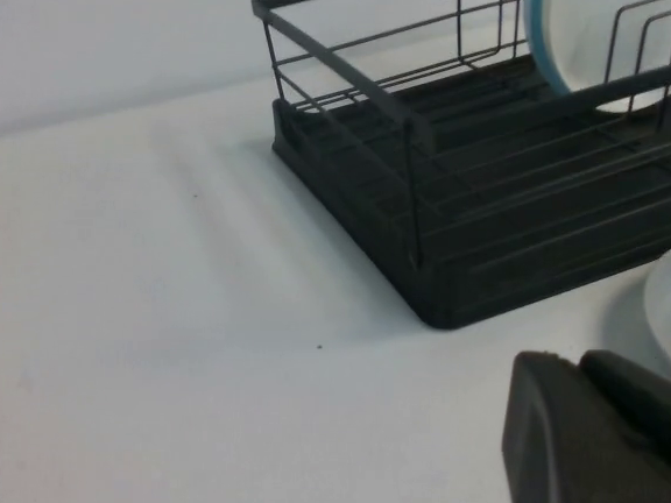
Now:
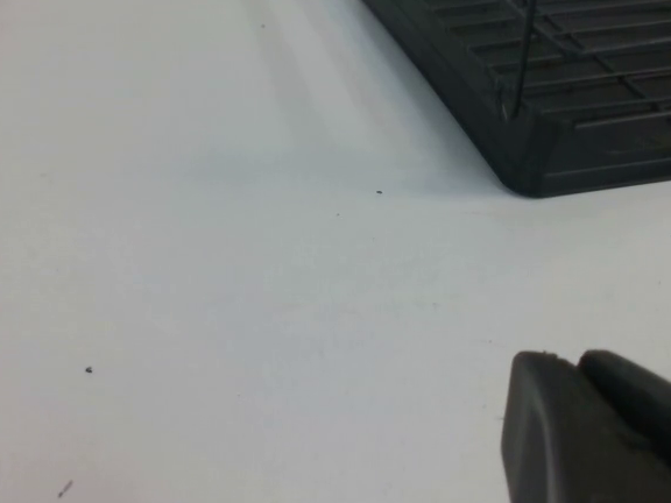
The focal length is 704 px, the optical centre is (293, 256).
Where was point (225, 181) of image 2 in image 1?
[182, 358]
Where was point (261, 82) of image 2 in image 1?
[201, 251]
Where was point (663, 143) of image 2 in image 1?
[546, 267]
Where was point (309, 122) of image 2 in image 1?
[248, 286]
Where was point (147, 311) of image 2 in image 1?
out of view
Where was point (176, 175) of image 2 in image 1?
[138, 360]
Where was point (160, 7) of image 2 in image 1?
[100, 190]
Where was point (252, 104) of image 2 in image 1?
[196, 275]
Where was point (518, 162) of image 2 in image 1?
[429, 304]
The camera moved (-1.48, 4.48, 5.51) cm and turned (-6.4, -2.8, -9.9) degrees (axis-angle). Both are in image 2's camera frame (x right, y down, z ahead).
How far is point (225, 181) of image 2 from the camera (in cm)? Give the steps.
Match in image 1: (182, 358)
Lens distortion: small
With the camera's turn undone = (182, 358) rotated by (6.4, 2.8, 9.9) degrees = (209, 261)
Disparity in y = 261 - 181 = 80 px
Pixels from centre = 261 - 256 = 5 px
Depth = (focal length × move down - pixels from centre × move ahead) / disparity = (704 × 4.48 - 5 × 5.51) / 80 = (3153.92 - 27.55) / 80 = 3126.37 / 80 = 39.1 cm
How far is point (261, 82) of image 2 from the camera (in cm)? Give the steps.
Match in image 1: (201, 251)
Lens distortion: small
With the camera's turn undone = (201, 251) rotated by (6.4, 2.8, 9.9) degrees = (244, 160)
Disparity in y = 160 - 82 = 78 px
Pixels from centre = 160 - 256 = -96 px
Depth = (focal length × move down - pixels from centre × move ahead) / disparity = (704 × 4.48 - (-96) × 5.51) / 78 = (3153.92 - (-528.96)) / 78 = 3682.88 / 78 = 47.2 cm
